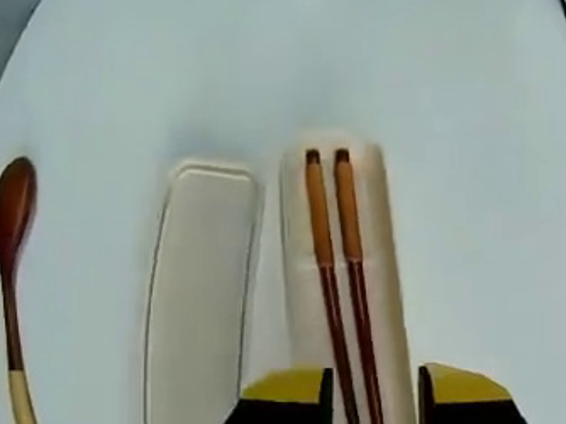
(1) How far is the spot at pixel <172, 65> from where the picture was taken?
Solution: 22.0cm.
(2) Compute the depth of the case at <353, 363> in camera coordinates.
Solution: 16.3cm.
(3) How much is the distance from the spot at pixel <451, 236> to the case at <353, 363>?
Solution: 9.3cm.
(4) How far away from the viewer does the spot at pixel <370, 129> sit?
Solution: 21.0cm.
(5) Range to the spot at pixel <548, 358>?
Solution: 16.8cm.
